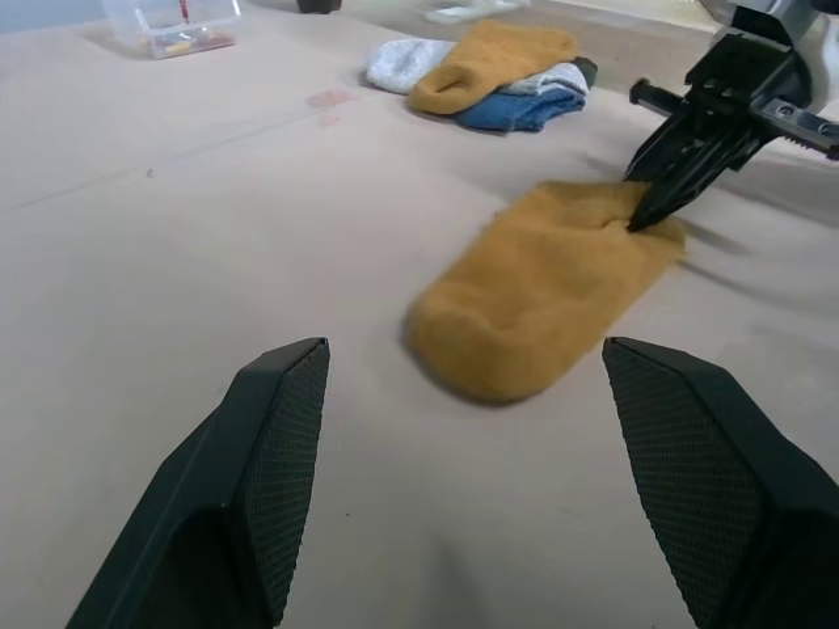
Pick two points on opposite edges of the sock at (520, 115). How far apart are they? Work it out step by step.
Physical span ≈ 2.6 cm
Endpoints: (518, 95), (523, 130)
Apparent span = √((523 − 518)² + (130 − 95)²) = 35 px
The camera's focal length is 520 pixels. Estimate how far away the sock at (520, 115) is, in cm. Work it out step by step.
Distance = focal length × physical span / apparent span = 520 × 2.6 / 35 = 38.6 cm
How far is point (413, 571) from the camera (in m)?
0.132
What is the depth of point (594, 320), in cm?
20.3
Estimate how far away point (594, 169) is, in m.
0.326
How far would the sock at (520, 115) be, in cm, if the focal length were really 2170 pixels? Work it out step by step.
Distance = focal length × physical span / apparent span = 2170 × 2.6 / 35 = 161.2 cm
